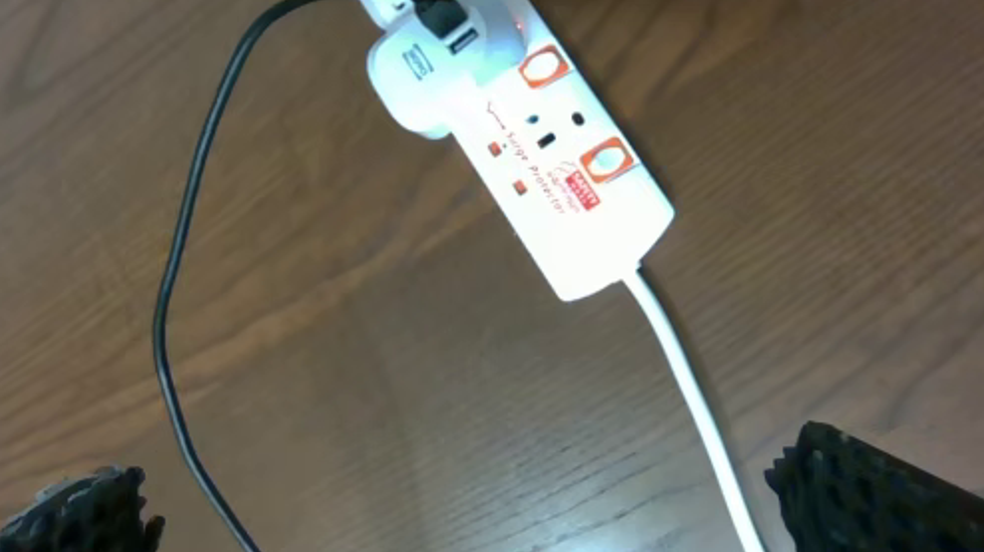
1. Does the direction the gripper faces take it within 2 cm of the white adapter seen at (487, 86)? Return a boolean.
false
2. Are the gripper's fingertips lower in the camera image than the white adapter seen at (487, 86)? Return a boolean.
True.
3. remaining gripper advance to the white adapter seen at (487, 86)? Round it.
Still 23 cm.
